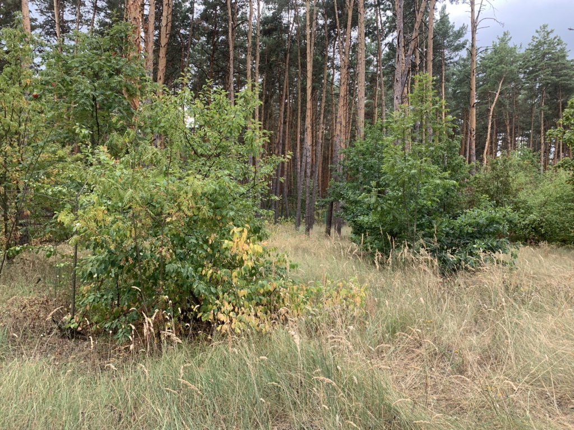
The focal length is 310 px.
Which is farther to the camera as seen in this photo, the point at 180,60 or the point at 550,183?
the point at 180,60

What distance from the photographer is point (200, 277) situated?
3287 millimetres

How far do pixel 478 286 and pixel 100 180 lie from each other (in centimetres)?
489

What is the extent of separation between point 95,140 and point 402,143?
17.2 ft

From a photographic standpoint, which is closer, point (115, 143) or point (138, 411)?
point (138, 411)

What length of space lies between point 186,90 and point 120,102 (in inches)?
69.7

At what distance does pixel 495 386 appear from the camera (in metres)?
2.12

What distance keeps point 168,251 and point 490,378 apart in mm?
3043

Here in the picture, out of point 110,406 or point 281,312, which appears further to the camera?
point 281,312

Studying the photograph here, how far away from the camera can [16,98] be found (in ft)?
14.2

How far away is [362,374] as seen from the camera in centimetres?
216

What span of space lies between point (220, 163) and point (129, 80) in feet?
8.87

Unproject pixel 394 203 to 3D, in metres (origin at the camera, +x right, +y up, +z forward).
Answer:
(1.92, 0.21, 5.48)

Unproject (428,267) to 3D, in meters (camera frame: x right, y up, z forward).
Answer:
(2.36, -0.88, 5.11)

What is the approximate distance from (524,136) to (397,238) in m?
39.8

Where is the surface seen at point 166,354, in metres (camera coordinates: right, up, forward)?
(-1.11, -1.29, 2.82)

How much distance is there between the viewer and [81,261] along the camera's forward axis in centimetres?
354

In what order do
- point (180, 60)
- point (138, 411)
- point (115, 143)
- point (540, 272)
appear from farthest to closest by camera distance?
point (180, 60), point (540, 272), point (115, 143), point (138, 411)

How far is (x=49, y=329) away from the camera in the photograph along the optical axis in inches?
141

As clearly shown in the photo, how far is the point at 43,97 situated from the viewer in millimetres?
4602

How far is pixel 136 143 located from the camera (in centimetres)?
472

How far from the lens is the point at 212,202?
10.6 feet

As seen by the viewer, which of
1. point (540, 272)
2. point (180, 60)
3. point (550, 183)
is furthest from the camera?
point (180, 60)
